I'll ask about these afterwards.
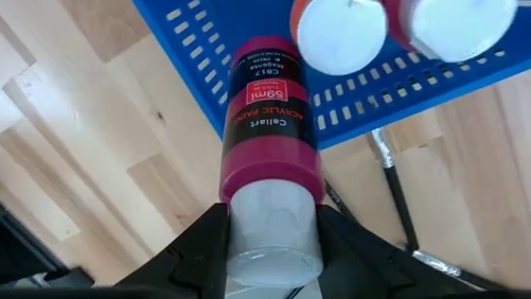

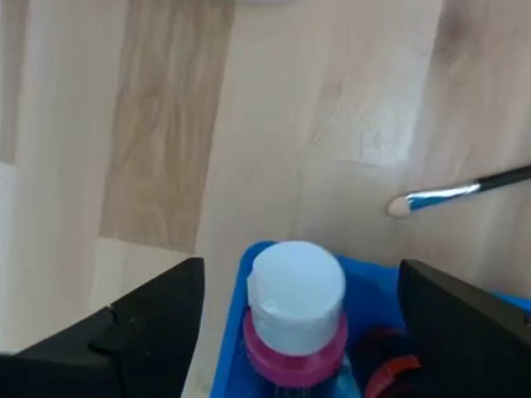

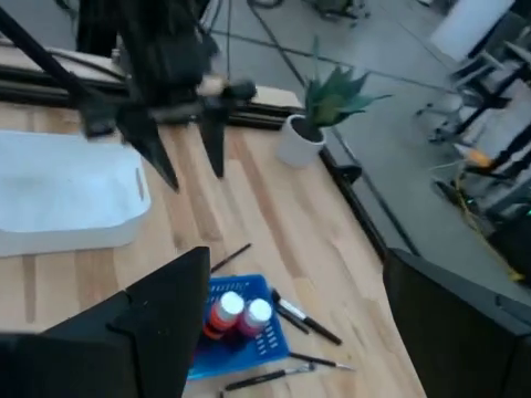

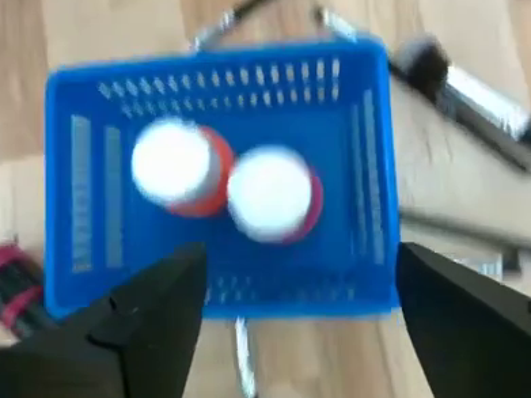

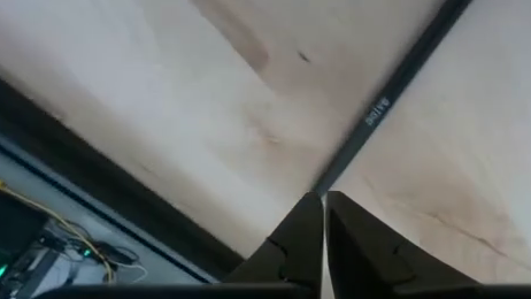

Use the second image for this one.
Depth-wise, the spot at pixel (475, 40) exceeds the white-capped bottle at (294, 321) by 2.6 inches.
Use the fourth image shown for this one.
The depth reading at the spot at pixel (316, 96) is 9.0 inches.
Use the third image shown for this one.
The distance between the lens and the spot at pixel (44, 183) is 20.0 inches.
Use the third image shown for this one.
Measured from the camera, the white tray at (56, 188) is 20.1 inches away.
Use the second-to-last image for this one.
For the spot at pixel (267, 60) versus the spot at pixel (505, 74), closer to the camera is the spot at pixel (267, 60).
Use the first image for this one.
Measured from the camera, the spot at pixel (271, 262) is 3.5 inches away.
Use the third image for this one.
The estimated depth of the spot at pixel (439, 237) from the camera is 99.1 inches.
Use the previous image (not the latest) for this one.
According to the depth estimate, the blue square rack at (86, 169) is 8.8 inches from the camera.
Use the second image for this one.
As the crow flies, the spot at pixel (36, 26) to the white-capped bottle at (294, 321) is 6.8 inches.
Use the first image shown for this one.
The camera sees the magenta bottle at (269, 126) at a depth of 4.3 inches.
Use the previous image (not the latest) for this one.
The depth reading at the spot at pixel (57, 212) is 7.9 inches.
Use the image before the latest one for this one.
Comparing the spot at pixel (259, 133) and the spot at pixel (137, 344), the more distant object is the spot at pixel (259, 133).
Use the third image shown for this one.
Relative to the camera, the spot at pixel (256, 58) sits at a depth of 127.1 inches.
